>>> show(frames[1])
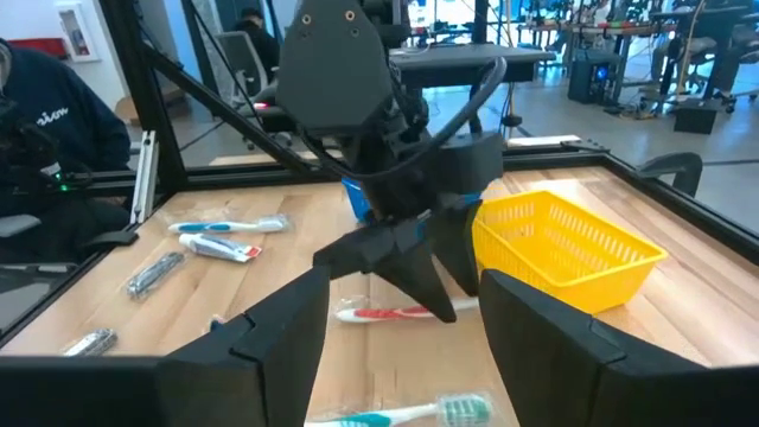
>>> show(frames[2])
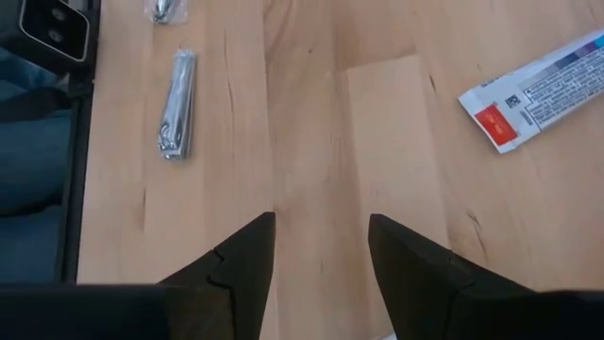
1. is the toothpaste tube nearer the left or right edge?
Right.
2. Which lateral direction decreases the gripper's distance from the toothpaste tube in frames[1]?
Left.
